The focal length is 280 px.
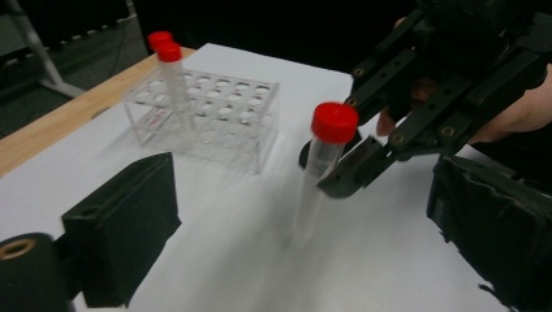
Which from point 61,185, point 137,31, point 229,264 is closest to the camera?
point 229,264

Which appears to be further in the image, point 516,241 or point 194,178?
point 194,178

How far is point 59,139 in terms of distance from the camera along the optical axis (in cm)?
38.2

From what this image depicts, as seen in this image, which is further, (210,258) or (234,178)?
(234,178)

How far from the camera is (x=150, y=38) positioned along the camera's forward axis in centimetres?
27.6

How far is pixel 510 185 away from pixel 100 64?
84.08 inches

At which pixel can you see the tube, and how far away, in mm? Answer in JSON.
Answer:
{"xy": [322, 169], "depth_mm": 149}

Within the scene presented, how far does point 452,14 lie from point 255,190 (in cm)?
22.4

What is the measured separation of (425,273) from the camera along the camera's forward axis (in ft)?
0.791

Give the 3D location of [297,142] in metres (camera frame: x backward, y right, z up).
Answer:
(-0.362, 0.027, 0.018)

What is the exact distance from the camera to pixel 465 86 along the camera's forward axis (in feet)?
0.465

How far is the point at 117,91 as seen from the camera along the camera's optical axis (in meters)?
0.471

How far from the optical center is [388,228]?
274 millimetres

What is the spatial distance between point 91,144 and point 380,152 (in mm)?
345

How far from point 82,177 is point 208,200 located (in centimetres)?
14.6

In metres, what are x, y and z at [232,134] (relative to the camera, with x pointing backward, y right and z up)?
(-0.325, -0.050, 0.025)

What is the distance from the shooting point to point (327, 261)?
0.248m

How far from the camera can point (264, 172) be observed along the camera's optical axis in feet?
1.063
